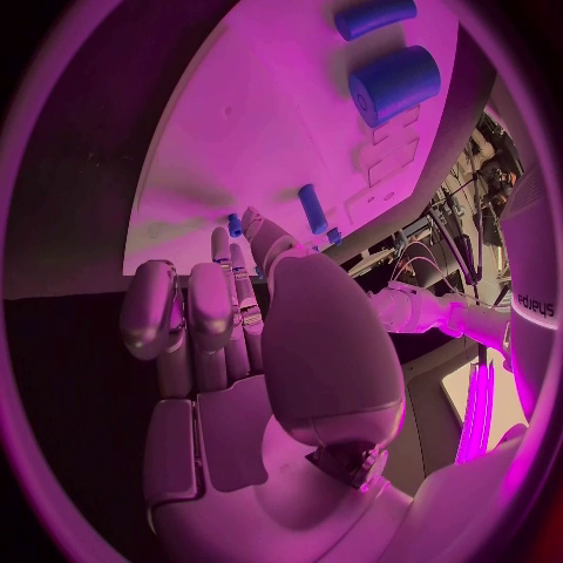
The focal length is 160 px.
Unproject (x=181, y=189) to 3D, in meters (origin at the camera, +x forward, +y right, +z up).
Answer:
(0.101, -0.074, 0.056)

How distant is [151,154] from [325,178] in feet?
0.525

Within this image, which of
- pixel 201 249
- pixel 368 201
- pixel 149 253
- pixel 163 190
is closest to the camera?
pixel 163 190

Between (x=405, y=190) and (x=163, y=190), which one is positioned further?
(x=405, y=190)

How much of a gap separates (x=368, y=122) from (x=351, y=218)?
0.207 m

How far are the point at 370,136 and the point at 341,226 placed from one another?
0.602 ft

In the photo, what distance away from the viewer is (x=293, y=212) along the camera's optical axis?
0.192 m

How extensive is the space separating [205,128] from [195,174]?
31 mm

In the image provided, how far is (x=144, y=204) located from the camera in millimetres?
92

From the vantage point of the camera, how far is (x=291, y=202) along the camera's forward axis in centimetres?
17.2

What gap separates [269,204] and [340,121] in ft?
0.314

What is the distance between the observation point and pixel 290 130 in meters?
0.096

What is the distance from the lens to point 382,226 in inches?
17.27

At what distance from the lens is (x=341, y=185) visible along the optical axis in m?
0.177

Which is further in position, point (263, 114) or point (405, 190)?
point (405, 190)

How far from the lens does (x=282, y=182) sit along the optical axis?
0.140 m

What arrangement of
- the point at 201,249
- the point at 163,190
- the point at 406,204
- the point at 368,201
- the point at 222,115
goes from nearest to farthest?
the point at 222,115 < the point at 163,190 < the point at 201,249 < the point at 368,201 < the point at 406,204

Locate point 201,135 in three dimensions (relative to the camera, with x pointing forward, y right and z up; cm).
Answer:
(7.6, -4.7, 7.2)

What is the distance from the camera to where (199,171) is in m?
0.096

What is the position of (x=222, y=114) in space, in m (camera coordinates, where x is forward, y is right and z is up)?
(0.070, -0.033, 0.078)

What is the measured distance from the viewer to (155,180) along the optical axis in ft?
0.270

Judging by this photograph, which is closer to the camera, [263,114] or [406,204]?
[263,114]
